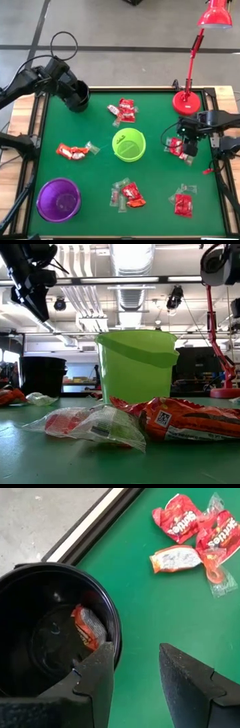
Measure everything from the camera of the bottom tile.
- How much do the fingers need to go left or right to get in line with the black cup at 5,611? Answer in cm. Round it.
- Around 14 centimeters to the left.
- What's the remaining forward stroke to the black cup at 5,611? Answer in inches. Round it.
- 6 inches forward.
